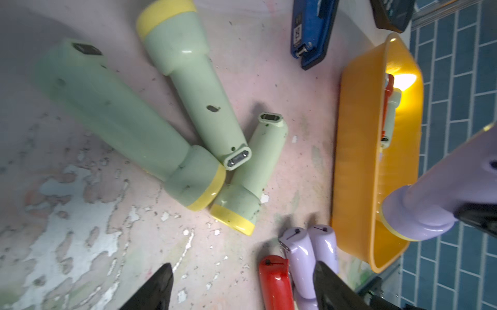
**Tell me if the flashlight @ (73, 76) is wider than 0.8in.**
Yep

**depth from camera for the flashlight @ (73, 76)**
I'd say 92mm.

